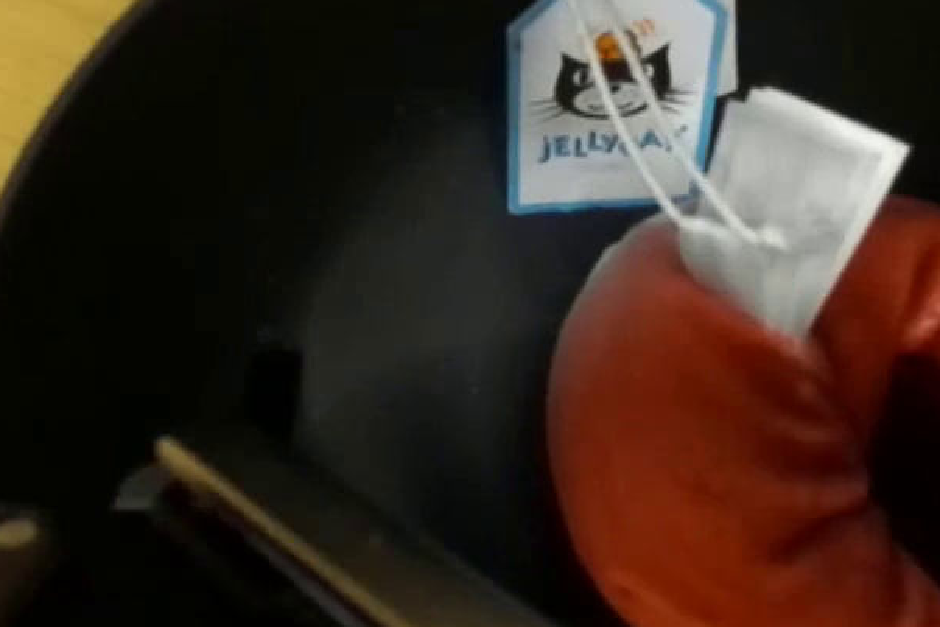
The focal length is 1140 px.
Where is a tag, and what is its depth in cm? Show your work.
Location: (573, 171)
Endpoints: (509, 71), (719, 71)
Apparent size = 719 − 509 = 210 px
True size ≈ 3.2 cm
Distance = focal length × true size ÷ apparent size = 1140 × 3.2 ÷ 210 = 17.4 cm
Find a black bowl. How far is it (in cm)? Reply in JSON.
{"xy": [254, 203], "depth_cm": 18.5}
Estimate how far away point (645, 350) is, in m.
0.16
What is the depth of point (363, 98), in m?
0.18
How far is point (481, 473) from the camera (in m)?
0.20
